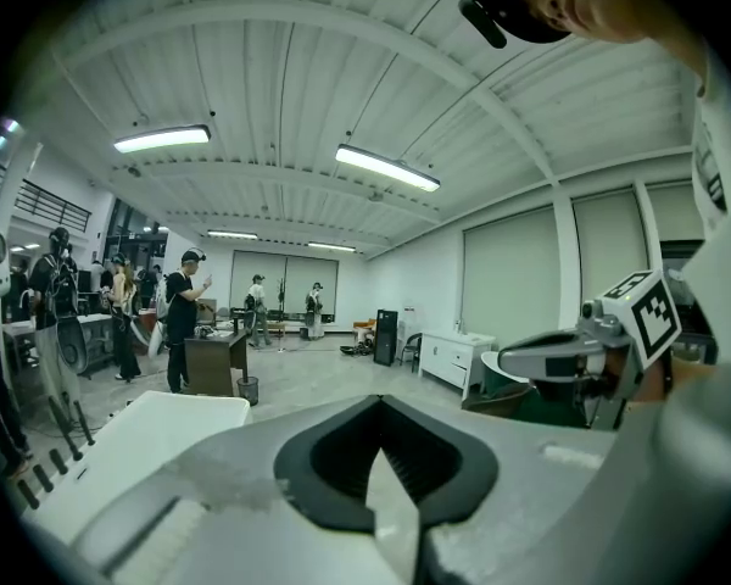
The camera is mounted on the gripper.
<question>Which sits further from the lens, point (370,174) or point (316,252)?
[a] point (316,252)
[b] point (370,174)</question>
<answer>a</answer>
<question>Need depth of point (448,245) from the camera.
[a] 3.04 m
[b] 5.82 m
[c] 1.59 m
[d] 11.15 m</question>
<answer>a</answer>
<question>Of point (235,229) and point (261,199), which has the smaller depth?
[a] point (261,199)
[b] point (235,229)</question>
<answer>a</answer>
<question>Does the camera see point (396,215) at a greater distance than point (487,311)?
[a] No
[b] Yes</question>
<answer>b</answer>
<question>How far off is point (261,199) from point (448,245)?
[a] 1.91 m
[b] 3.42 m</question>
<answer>b</answer>
